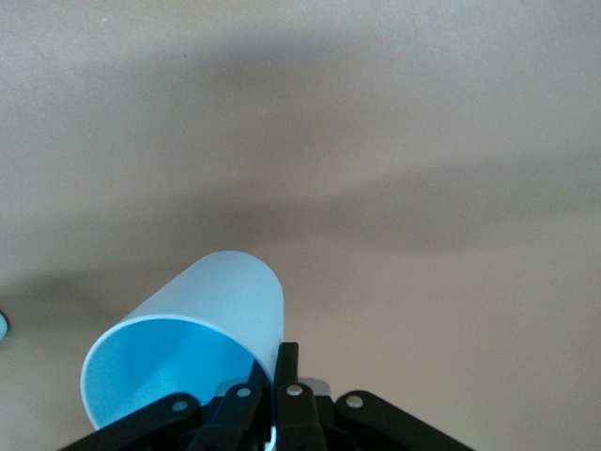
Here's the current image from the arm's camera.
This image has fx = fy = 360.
> Camera-to-spot at (142,57) range?
9.9 inches
> the depth at the spot at (201,35)?
9.4 inches
> Given the spot at (31,162) and the spot at (399,112), return the one closer to the camera.
The spot at (399,112)
> distance from the spot at (399,112) to the spot at (121,425)?
9.3 inches
> Please report how much more distance separates the camera from the spot at (482,176) than from the spot at (121,425).
6.6 inches
> Depth to the spot at (75,239), please.
13.2 inches
